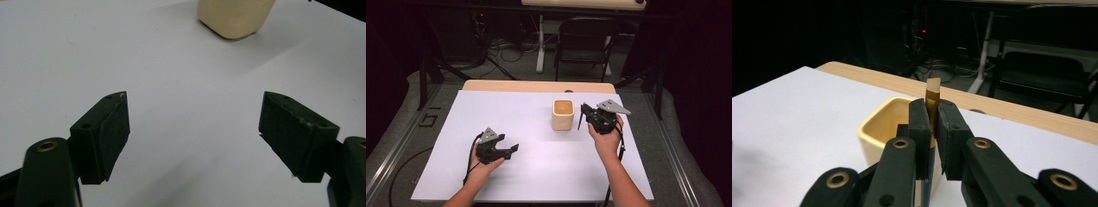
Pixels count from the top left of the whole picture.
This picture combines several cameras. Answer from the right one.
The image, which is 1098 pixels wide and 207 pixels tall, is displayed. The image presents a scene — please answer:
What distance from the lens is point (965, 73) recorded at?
1.849m

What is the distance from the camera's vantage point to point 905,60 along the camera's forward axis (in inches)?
68.04

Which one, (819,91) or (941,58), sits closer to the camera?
(819,91)

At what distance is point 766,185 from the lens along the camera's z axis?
27.2cm

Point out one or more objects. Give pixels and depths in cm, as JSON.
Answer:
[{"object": "cup", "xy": [881, 130], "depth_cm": 24.1}]

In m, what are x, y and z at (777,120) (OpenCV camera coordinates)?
(-0.288, 0.038, 0.391)

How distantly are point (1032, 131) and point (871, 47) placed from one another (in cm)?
151.3

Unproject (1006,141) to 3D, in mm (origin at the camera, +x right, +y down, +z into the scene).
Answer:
(158, 65, 319)

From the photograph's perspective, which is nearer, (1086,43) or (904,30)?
(1086,43)

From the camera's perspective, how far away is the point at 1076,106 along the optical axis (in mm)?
1305

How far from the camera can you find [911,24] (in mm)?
1792

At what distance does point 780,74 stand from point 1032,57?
161.2 cm

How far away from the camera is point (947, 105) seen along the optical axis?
103 mm

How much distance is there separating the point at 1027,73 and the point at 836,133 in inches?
37.54

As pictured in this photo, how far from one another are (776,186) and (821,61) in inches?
58.05

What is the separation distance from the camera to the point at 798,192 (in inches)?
10.31

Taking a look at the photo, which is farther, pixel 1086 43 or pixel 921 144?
pixel 1086 43

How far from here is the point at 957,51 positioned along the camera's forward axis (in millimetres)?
1948
